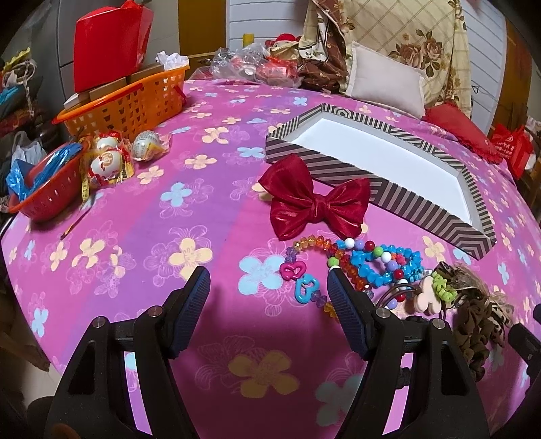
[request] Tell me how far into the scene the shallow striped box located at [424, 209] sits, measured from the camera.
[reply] It's about 0.18 metres away.
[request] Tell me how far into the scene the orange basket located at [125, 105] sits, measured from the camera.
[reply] It's about 0.26 metres away.
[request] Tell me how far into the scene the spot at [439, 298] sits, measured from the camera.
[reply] It's about 0.12 metres away.
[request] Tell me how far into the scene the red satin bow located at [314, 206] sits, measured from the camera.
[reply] It's about 0.19 metres away.
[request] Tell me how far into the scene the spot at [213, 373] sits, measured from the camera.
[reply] It's about 0.11 metres away.
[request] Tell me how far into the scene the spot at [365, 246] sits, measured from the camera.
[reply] It's about 0.16 metres away.
